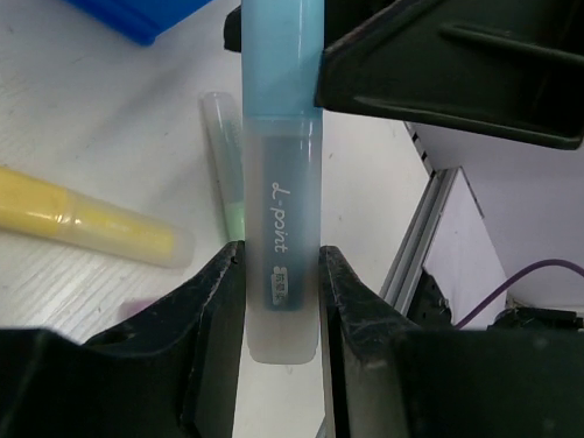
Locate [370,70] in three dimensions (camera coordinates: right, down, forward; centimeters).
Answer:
(1.9, -3.6, 11.0)

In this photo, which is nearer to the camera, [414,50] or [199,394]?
[199,394]

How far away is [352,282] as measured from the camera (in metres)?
0.108

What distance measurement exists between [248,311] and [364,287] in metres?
0.054

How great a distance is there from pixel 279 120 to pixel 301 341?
0.234 ft

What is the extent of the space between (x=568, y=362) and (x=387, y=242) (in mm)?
426

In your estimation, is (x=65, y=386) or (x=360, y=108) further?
(x=360, y=108)

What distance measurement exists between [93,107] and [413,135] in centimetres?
42.9

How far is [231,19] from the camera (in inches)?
6.49

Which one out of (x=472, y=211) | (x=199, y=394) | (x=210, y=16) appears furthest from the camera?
(x=472, y=211)

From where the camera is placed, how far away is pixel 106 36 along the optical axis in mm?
249

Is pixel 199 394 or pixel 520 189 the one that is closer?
pixel 199 394

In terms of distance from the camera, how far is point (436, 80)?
117 mm

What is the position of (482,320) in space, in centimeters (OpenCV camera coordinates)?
(25.5, 13.6, 61.1)

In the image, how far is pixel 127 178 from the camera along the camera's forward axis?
249mm

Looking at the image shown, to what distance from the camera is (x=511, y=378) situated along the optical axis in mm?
32

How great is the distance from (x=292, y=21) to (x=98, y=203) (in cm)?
14.1

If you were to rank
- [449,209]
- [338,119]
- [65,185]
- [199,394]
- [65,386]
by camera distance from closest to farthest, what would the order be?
[65,386], [199,394], [65,185], [338,119], [449,209]

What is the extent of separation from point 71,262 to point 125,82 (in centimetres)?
10.4

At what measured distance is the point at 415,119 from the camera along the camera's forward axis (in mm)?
120

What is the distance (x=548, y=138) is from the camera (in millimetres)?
127

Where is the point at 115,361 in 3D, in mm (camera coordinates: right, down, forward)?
(-17, 14, 44)

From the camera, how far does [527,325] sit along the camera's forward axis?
1.231 feet
